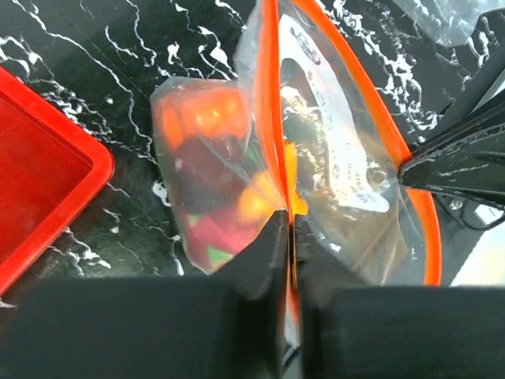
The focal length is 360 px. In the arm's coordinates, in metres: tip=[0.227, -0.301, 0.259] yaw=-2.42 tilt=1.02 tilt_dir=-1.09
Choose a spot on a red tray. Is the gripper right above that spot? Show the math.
Red tray: pixel (56, 167)
Where the gripper would land: (209, 216)
Offset right in the picture ≈ -0.141 m
Offset up in the picture ≈ 0.043 m
Picture right, in the arm's axes = (cos(yaw), sin(yaw)) = (cos(-2.42), sin(-2.42)) = (-0.751, -0.661)
Picture up, in the arm's axes = (-sin(yaw), cos(yaw)) = (0.661, -0.751)
Move = offset right * picture right + offset up * picture up = -0.141 * (-0.751, -0.661) + 0.043 * (0.661, -0.751) = (0.134, 0.061) m
Target = tip + move = (0.227, -0.301) + (0.134, 0.061) = (0.361, -0.240) m
Distance to move = sqrt(0.134^2 + 0.061^2) = 0.147 m
Lined up (within 0.02 m)? 0.147 >= 0.02, so no
